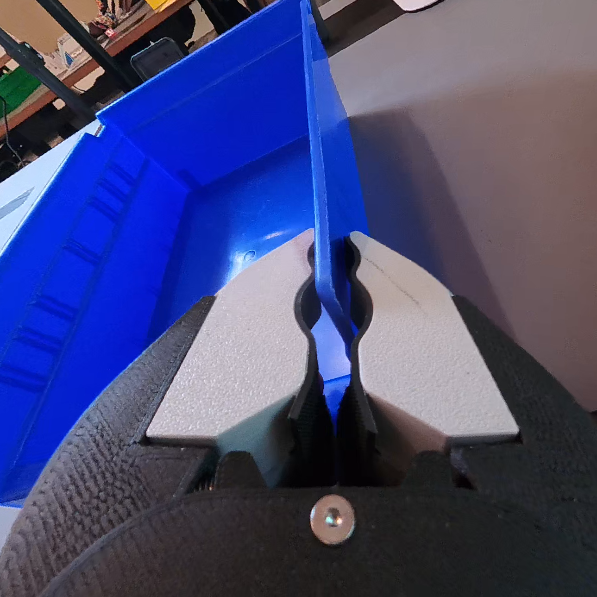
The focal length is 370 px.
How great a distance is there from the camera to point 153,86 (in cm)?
30.8

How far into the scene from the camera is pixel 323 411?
0.16 metres

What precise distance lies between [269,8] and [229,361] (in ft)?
0.95

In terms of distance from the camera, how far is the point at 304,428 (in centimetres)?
7.8

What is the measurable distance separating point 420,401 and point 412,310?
2.6 centimetres

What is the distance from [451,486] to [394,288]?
0.160 feet

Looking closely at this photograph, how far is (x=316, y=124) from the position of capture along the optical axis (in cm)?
14.6

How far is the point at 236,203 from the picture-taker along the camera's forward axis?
33.7 cm

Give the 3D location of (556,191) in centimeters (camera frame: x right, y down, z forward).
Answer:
(13.9, -5.7, 18.0)

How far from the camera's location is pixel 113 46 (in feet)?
4.78

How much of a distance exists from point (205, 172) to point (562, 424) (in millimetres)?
371

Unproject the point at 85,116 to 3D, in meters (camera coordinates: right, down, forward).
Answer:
(-0.406, -0.360, 0.740)

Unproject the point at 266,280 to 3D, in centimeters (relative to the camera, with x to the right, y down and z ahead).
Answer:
(-0.8, -0.6, 10.2)

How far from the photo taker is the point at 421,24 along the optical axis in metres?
0.34

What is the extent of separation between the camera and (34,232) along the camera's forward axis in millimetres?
255

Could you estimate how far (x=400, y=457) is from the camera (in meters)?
0.07

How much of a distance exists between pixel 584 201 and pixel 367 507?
0.20 meters
